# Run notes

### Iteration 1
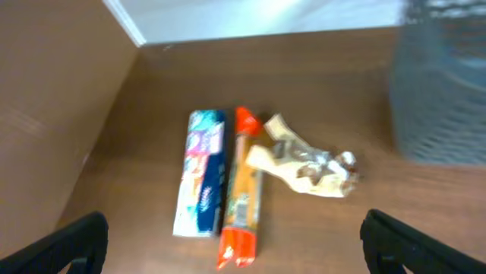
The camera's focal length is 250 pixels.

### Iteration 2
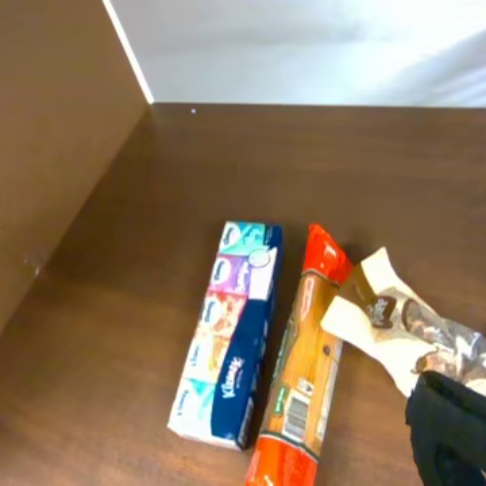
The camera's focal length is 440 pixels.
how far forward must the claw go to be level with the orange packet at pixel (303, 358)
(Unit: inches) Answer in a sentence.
In the pointing direction, the distance still to close between the jaws and the orange packet at pixel (303, 358) is 10.9 in.
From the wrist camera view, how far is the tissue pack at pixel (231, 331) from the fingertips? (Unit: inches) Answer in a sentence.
The straight-line distance between the gripper tips and the tissue pack at pixel (231, 331) is 15.8 in.
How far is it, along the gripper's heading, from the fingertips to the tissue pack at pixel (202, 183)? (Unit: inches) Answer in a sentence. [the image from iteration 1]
Ignoring sideways offset, the tissue pack at pixel (202, 183) is ahead of the fingertips along the gripper's axis by 12.8 in.
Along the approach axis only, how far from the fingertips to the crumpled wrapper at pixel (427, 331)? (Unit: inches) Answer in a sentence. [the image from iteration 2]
Looking down the gripper's axis, the fingertips are behind the crumpled wrapper at pixel (427, 331) by 11.2 in.
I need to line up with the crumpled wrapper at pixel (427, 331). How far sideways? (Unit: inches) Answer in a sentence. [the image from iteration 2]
Measured left/right from the fingertips, the crumpled wrapper at pixel (427, 331) sits 9.1 in right.
